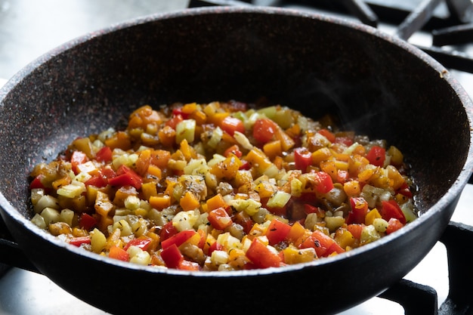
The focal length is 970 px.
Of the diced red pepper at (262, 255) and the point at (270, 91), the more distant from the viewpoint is the point at (270, 91).
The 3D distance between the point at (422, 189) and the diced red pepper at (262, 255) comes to 6 inches.
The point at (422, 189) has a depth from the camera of 23 inches.
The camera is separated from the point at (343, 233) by 21 inches.
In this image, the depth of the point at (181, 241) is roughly 21 inches.
